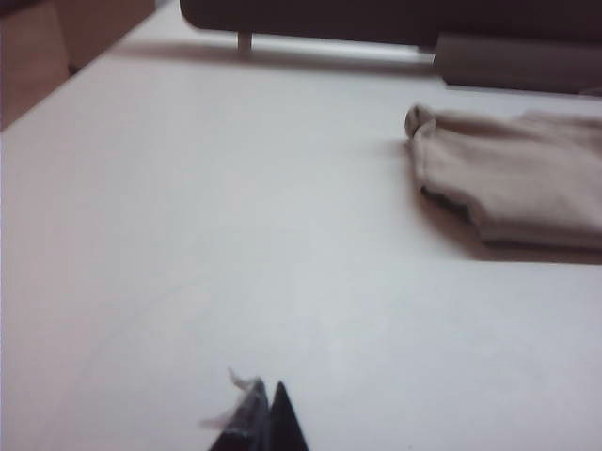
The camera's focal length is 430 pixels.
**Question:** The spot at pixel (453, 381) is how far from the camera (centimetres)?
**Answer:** Maybe 23.9 centimetres.

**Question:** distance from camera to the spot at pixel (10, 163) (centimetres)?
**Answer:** Somewhere near 39.1 centimetres.

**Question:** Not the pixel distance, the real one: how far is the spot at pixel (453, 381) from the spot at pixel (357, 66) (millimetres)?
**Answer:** roughly 568 millimetres

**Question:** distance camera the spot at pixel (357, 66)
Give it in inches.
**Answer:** That's 27.2 inches.

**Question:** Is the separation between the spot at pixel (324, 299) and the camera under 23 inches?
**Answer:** Yes.

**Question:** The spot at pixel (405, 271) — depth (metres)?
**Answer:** 0.309 metres or so.

